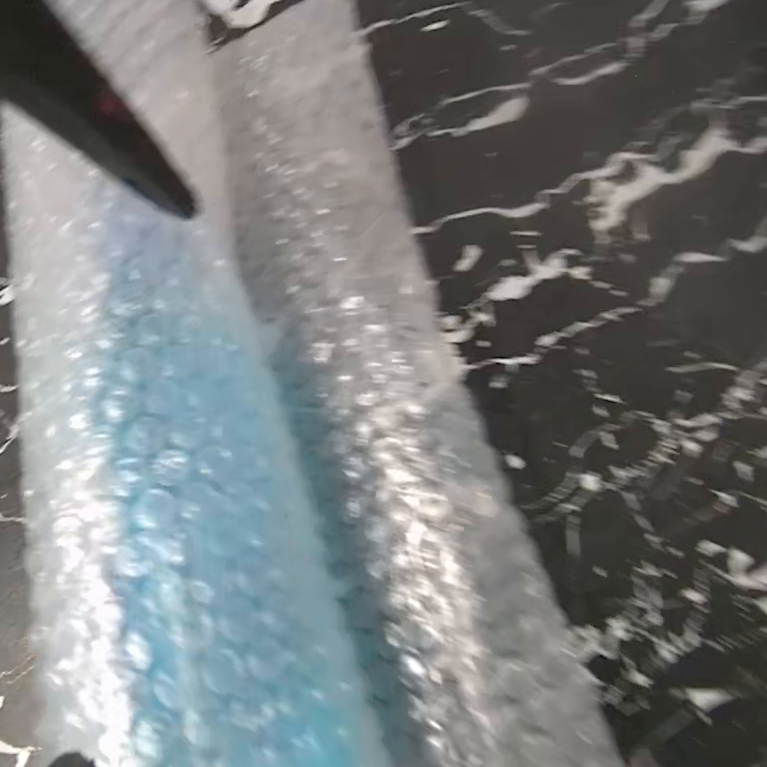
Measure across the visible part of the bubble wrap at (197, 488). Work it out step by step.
Real size ≈ 14.1 cm
Edges: (26, 505), (495, 461)
Size in pixels = √((495 - 26)² + (505 - 461)²) = 471 px
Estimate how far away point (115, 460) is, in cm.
17.3
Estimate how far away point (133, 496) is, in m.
0.17
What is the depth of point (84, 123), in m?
0.09
